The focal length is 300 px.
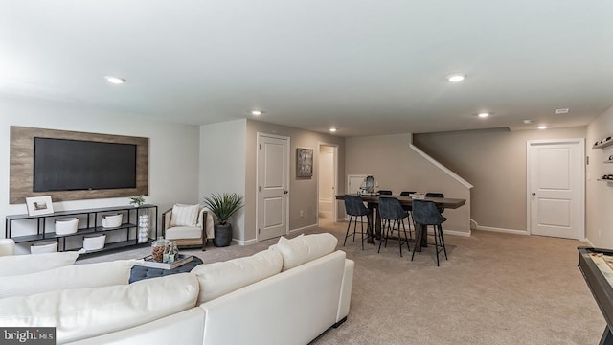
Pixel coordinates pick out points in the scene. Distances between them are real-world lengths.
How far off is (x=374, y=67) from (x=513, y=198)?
18.2 feet

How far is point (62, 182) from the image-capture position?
14.4 ft

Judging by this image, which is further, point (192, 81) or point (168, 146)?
point (168, 146)

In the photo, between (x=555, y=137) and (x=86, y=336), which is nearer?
(x=86, y=336)

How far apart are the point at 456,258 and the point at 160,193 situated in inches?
200

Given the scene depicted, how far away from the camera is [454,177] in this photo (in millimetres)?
6375

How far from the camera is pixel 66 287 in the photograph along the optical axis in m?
1.43

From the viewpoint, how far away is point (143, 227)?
489 centimetres

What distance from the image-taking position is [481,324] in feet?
8.39

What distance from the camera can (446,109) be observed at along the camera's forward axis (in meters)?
4.33

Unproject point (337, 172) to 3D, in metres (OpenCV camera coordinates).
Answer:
(0.79, -0.01, 7.67)

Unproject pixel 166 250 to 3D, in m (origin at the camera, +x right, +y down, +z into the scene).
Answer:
(-1.38, 0.77, 2.95)

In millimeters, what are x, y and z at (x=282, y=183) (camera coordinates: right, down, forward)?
(-486, 219, 5988)

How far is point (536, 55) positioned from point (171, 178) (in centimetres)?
554

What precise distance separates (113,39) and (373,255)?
4079 mm

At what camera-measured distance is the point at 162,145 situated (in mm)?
5523

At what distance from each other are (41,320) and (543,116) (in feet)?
20.2

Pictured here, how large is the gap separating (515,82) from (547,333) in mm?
2281

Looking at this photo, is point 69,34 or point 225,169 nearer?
point 69,34

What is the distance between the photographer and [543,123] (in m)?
5.44

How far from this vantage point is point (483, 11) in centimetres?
168

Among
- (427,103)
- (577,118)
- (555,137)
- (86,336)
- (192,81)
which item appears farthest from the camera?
(555,137)

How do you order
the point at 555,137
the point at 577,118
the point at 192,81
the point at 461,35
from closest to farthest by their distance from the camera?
the point at 461,35, the point at 192,81, the point at 577,118, the point at 555,137
